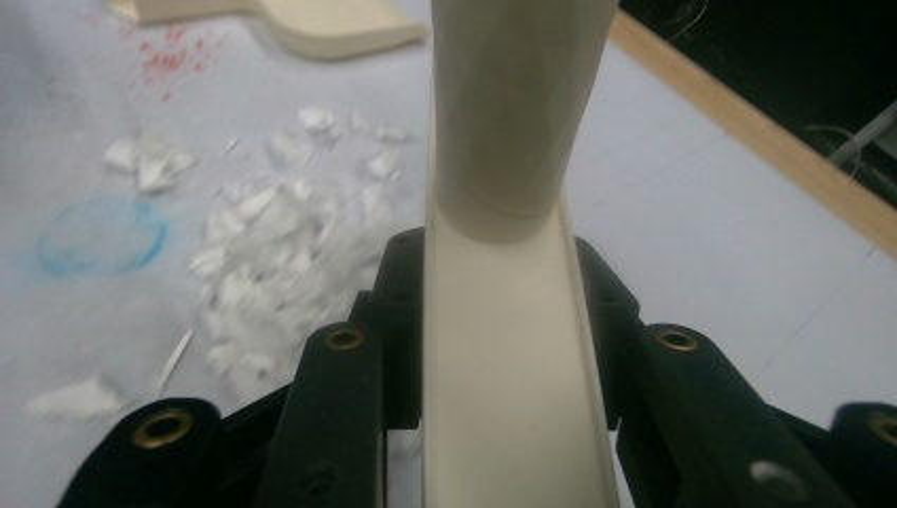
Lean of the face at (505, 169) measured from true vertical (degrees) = 2 degrees
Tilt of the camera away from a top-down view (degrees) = 37 degrees
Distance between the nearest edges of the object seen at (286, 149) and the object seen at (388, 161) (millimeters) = 29 mm
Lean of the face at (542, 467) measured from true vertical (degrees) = 80 degrees
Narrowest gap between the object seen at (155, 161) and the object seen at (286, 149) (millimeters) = 36 mm
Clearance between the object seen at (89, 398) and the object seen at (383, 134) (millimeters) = 176 mm
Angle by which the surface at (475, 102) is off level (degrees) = 86 degrees
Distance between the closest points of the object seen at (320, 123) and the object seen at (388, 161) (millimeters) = 23 mm
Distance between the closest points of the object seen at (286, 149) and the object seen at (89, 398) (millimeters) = 124 mm
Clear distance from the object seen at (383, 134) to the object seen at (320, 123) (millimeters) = 21 mm
